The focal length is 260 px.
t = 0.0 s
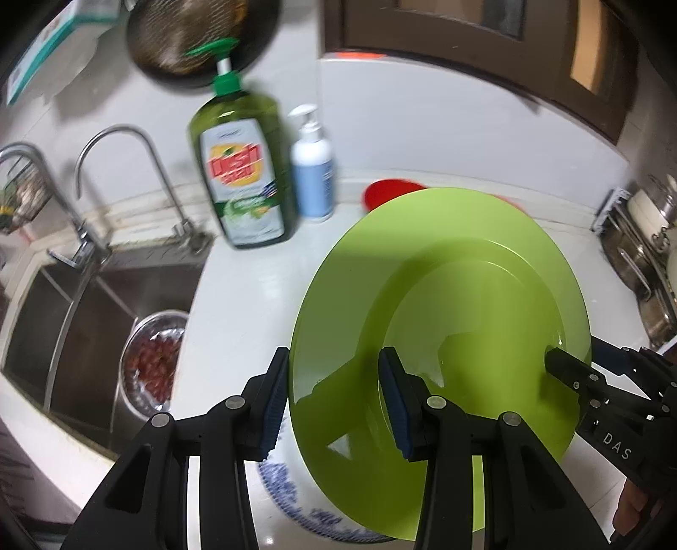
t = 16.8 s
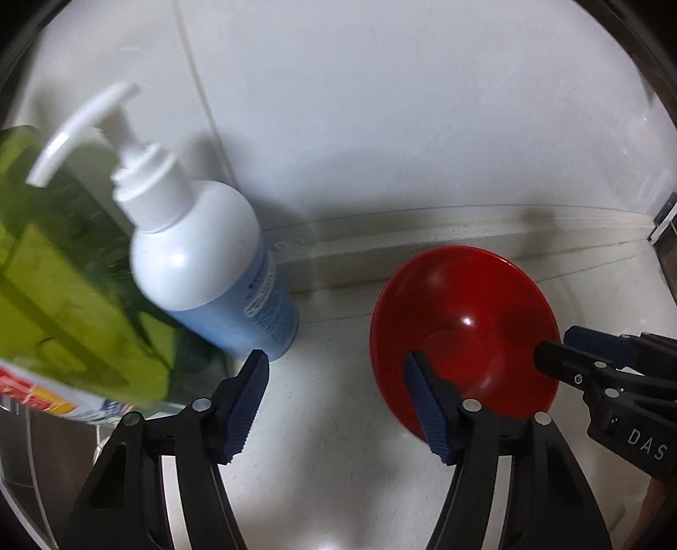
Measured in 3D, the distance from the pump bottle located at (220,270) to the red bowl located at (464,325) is sixteen centimetres.
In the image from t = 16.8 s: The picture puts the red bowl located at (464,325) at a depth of sixteen centimetres.
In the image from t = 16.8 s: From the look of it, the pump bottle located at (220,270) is eight centimetres from the camera.
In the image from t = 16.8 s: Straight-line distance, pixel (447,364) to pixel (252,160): seventeen centimetres.
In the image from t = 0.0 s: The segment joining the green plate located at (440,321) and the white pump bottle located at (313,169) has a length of twenty-seven centimetres.
